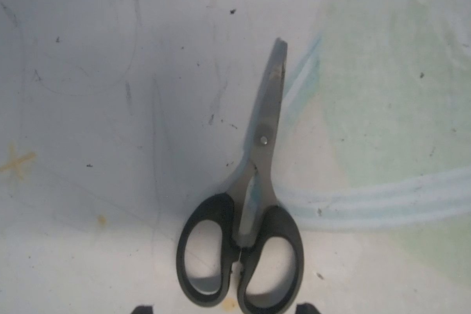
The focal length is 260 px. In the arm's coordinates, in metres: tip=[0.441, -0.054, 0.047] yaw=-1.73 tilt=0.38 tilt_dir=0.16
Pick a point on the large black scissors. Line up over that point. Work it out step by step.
Large black scissors: at (243, 243)
Going straight down, the gripper lands at: (232, 262)
Offset right in the picture ~ 0.006 m
Offset up in the picture ~ 0.009 m
Picture right, in the arm's axes = (cos(yaw), sin(yaw)) = (cos(-1.73), sin(-1.73)) = (-0.159, -0.987)
Picture up, in the arm's axes = (-sin(yaw), cos(yaw)) = (0.987, -0.159)
Move = offset right * picture right + offset up * picture up = 0.006 * (-0.159, -0.987) + 0.009 * (0.987, -0.159) = (0.008, -0.007) m
Target = tip + move = (0.441, -0.054) + (0.008, -0.007) = (0.449, -0.061) m
Distance to move = sqrt(0.008**2 + (-0.007)**2) = 0.011 m
Lined up to begin with (within 0.02 m)? 0.011 < 0.02, so yes
